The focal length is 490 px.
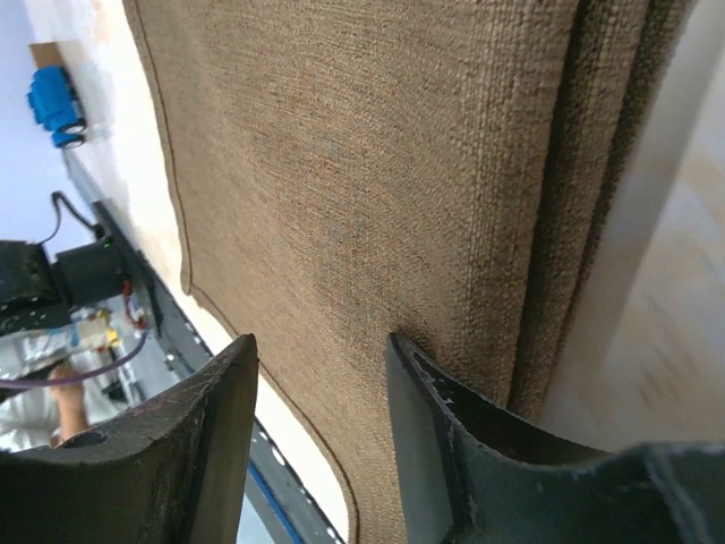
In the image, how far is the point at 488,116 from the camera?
9.0 centimetres

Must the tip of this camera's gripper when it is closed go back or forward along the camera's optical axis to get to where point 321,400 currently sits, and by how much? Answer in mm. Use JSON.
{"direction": "forward", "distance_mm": 65}

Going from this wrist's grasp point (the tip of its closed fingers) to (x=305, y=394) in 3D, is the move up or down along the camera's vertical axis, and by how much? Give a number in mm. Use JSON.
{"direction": "down", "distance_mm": 35}

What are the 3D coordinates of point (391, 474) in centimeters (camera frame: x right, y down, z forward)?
(1.1, 7.6, 18.5)

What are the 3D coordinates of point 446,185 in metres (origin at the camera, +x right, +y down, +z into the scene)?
(0.018, -0.019, 0.106)

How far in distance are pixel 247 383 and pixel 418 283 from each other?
51 millimetres

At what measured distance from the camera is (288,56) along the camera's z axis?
14.4 cm

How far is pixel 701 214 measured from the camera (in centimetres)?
7.5

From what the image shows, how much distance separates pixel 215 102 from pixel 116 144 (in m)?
0.251

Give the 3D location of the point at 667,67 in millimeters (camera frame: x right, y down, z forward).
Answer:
(44, -29, 72)

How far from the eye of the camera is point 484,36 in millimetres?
85

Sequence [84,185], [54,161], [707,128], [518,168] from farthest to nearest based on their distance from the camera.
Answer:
[54,161] → [84,185] → [518,168] → [707,128]

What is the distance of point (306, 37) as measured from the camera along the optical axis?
0.134 metres

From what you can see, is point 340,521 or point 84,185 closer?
point 340,521

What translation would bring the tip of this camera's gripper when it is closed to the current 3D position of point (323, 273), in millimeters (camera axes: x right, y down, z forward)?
(-2, -21, 24)

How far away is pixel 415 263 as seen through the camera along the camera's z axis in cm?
12.6

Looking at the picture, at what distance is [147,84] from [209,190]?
81 millimetres

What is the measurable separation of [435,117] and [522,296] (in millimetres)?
43

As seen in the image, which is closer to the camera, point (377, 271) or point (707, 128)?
point (707, 128)

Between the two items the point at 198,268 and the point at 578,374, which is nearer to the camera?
the point at 578,374

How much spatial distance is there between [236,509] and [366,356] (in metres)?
0.068

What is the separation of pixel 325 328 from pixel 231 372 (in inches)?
3.09

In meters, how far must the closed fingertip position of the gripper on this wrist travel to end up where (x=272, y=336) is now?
0.095

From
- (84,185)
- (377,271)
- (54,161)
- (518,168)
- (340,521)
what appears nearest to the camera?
(518,168)

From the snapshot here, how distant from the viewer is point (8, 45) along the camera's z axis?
59.9 cm

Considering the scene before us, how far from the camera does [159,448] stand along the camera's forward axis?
0.065 meters

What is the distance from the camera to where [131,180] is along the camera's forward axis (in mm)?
396
